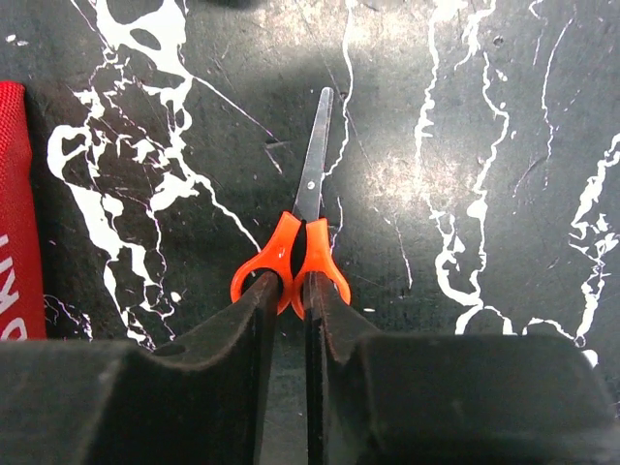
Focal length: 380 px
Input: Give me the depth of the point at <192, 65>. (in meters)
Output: 0.122 meters
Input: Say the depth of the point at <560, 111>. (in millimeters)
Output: 126 millimeters
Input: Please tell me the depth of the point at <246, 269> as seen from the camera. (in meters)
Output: 0.146 meters
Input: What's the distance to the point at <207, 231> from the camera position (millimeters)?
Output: 144 millimeters
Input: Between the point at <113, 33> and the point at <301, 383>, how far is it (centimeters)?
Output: 15.3 centimeters
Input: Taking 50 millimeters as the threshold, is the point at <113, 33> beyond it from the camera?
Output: yes
